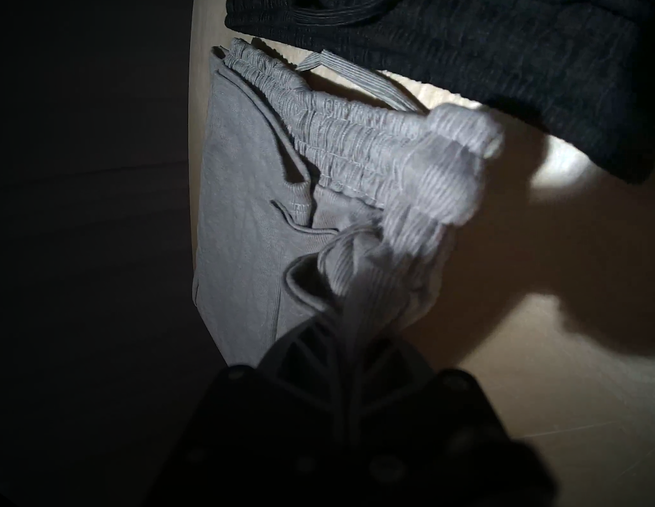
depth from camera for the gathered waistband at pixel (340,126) Roughly 15.4 centimetres.
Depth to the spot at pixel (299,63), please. Roughly 19.9 centimetres.
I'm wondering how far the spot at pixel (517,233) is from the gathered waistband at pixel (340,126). Roughly 9.9 centimetres.
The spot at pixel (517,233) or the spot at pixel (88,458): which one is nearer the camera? The spot at pixel (517,233).
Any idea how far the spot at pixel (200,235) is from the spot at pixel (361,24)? Roughly 37.9 centimetres.
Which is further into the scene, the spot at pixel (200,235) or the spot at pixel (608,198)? The spot at pixel (200,235).
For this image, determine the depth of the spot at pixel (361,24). Roughly 13.0 centimetres.
